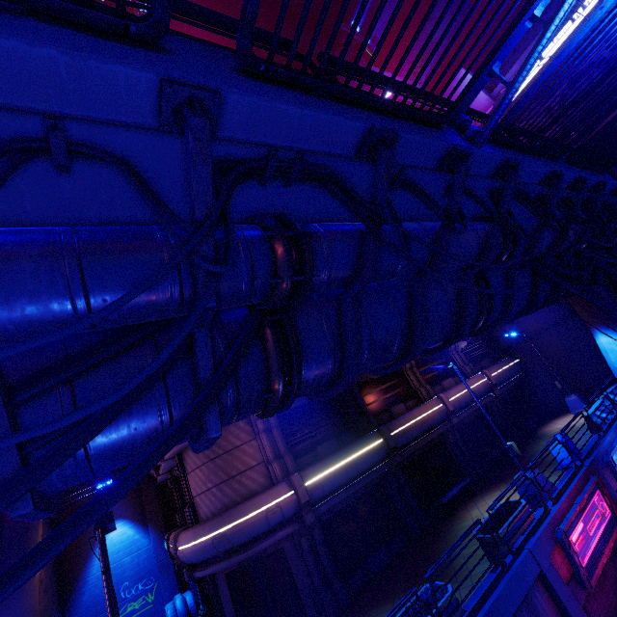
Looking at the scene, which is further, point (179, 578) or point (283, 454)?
point (179, 578)

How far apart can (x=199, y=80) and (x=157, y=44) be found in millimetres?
410

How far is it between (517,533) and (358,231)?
1086cm

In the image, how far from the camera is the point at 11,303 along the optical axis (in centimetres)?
203

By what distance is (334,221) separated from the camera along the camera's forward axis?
4.36 m

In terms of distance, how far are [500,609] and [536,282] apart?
8.12 metres

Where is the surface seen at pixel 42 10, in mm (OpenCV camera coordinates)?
(-1518, -1706, 1764)

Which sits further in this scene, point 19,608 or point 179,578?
point 179,578

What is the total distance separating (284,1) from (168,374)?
3.24 meters

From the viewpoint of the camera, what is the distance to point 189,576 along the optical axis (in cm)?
1243

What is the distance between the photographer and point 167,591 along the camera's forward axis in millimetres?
18781

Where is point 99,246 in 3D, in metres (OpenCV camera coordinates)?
(-1.58, -0.47, 2.34)

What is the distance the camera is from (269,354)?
12.0 ft

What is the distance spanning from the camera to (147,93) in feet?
6.80

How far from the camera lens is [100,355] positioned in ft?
9.10

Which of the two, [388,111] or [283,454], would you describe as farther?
[283,454]

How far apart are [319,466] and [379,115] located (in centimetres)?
1301

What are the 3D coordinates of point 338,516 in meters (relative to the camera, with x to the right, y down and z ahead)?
(1.31, 8.97, 13.32)

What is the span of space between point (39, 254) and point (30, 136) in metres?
0.78

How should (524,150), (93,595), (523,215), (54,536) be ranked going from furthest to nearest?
1. (93,595)
2. (523,215)
3. (524,150)
4. (54,536)

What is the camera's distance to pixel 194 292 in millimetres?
2734

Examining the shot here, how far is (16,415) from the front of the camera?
245 centimetres

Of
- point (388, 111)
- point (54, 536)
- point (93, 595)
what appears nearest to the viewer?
point (54, 536)
